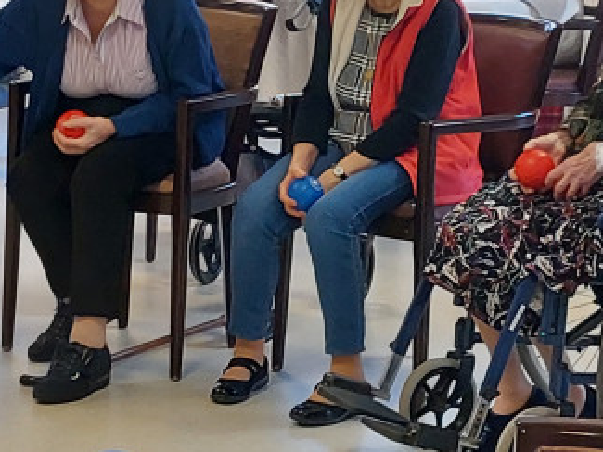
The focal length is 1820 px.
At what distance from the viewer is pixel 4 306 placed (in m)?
4.58

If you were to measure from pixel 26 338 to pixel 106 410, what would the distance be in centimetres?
62

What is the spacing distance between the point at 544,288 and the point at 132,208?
110cm

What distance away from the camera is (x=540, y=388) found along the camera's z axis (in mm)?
3777

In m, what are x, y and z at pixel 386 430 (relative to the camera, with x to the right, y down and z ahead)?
(0.17, 0.42, 3.75)

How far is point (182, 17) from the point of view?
432 centimetres

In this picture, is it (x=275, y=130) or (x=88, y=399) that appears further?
(x=275, y=130)

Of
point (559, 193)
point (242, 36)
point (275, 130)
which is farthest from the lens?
point (275, 130)

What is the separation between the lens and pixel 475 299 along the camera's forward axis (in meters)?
3.75

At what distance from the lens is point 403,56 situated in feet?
13.9

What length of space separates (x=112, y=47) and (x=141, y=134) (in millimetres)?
228

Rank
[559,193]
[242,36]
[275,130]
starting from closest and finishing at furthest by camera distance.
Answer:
1. [559,193]
2. [242,36]
3. [275,130]

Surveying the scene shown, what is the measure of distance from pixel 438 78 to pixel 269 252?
0.57 m

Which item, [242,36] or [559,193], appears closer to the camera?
[559,193]

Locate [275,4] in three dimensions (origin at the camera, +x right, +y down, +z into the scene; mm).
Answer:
(-70, -594, 4859)

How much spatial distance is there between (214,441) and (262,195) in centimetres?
63

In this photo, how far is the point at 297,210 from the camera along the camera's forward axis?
419cm

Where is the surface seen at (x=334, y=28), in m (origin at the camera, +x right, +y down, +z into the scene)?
(0.08, -0.48, 4.39)

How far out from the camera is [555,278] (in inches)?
144

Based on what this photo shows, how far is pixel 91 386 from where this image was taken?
14.0 ft

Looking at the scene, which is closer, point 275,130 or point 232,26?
point 232,26

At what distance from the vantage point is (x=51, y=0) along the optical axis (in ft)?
14.4

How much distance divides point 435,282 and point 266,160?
154cm
